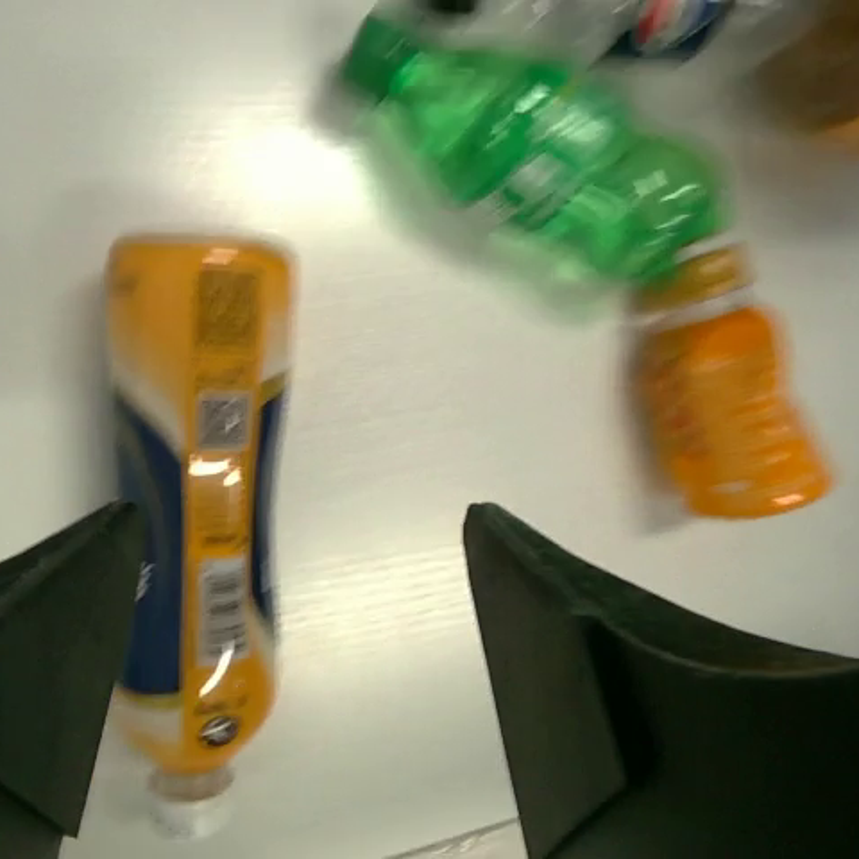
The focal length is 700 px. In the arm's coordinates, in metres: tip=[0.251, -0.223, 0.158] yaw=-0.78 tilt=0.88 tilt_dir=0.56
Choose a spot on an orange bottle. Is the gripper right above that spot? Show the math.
Orange bottle: at (736, 448)
Where the gripper would land: (241, 478)
Gap right in the picture ≈ 0.211 m
Gap up in the picture ≈ 0.005 m
Picture right, in the arm's axes = (cos(yaw), sin(yaw)) = (cos(-0.78), sin(-0.78)) = (0.711, -0.703)
Picture up, in the arm's axes = (-sin(yaw), cos(yaw)) = (0.703, 0.711)
Move = gap right × picture right + gap up × picture up = 0.211 × (0.711, -0.703) + 0.005 × (0.703, 0.711) = (0.154, -0.145) m
Goal = tip + move = (0.251, -0.223) + (0.154, -0.145) = (0.405, -0.368) m
Length of the move = √(0.154² + (-0.145)²) = 0.212 m
Lined up (within 0.02 m)? 0.212 ≥ 0.02, so no
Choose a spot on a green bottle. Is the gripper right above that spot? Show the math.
Green bottle: at (532, 147)
Where the gripper would land: (241, 478)
Gap right in the picture ≈ 0.105 m
Gap up in the picture ≈ 0.116 m
Picture right, in the arm's axes = (cos(yaw), sin(yaw)) = (cos(-0.78), sin(-0.78)) = (0.711, -0.703)
Picture up, in the arm's axes = (-sin(yaw), cos(yaw)) = (0.703, 0.711)
Move = gap right × picture right + gap up × picture up = 0.105 × (0.711, -0.703) + 0.116 × (0.703, 0.711) = (0.156, 0.009) m
Goal = tip + move = (0.251, -0.223) + (0.156, 0.009) = (0.407, -0.214) m
Length of the move = √(0.156² + 0.009²) = 0.156 m
Lined up (within 0.02 m)? 0.156 ≥ 0.02, so no
